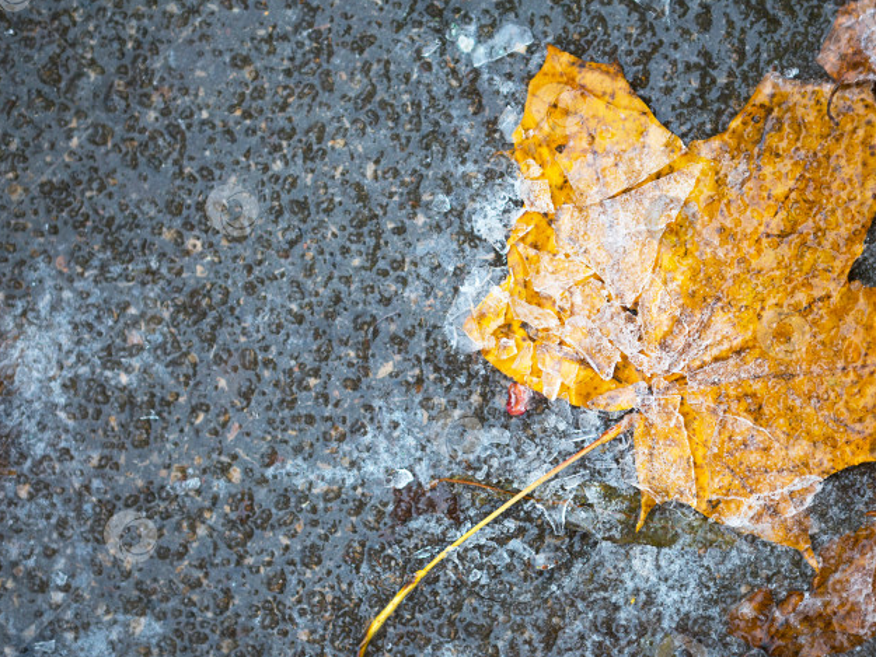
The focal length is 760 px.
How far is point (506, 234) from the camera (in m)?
0.174
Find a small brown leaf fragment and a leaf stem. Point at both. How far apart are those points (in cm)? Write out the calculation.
Small brown leaf fragment: at (827, 603), depth ≈ 17.6 cm
Leaf stem: at (482, 524), depth ≈ 17.7 cm
Offset across the image ≈ 8.2 cm
Depth offset = 17.7 − 17.6 = 0.1 cm
Distance = √(offset across the image² + depth offset²) = √(8.2² + 0.1²) = 8.2 cm
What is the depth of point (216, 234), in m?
0.177
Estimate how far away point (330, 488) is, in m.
0.177
